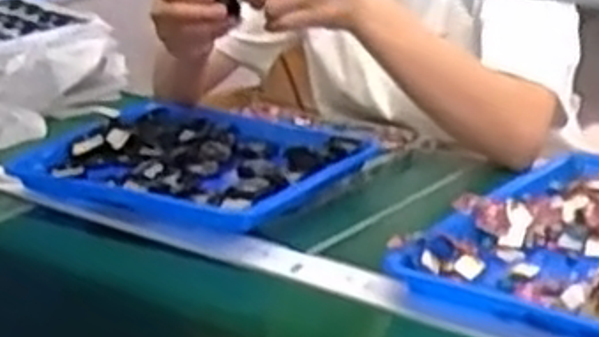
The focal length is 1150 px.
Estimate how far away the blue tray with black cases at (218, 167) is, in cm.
122.5
